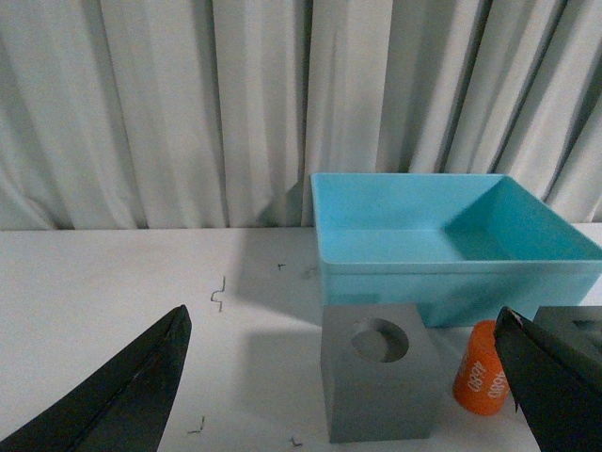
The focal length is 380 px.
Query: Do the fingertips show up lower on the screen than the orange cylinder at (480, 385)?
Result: No
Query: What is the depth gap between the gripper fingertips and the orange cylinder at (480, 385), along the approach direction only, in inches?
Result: Roughly 5.5 in
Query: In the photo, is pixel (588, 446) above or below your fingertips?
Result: Below
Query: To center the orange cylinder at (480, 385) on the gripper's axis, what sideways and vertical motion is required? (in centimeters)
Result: Right: 15.1 cm and down: 21.5 cm
